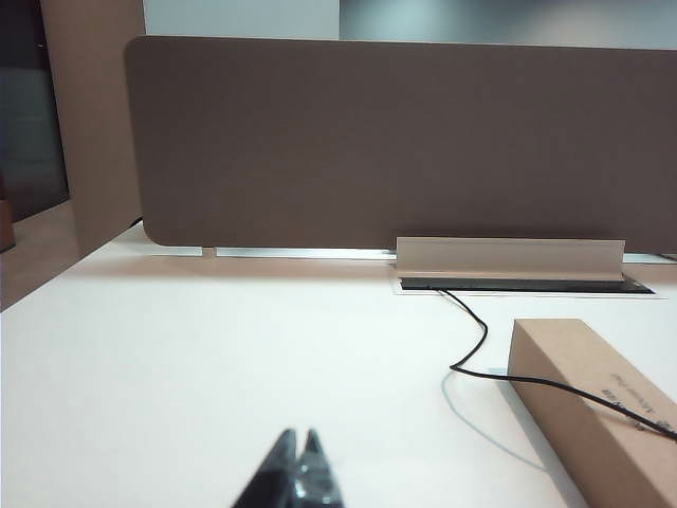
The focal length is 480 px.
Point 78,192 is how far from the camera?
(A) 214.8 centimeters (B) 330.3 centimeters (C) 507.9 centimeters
(A)
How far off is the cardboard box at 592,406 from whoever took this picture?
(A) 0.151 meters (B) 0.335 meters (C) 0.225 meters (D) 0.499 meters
(B)
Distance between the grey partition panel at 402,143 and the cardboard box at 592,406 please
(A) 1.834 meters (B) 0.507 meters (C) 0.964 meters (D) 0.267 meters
(B)
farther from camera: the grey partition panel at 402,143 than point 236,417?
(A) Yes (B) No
(A)
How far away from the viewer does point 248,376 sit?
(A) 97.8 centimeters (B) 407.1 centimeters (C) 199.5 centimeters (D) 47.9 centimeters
(D)
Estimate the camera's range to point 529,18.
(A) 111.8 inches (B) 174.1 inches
(A)
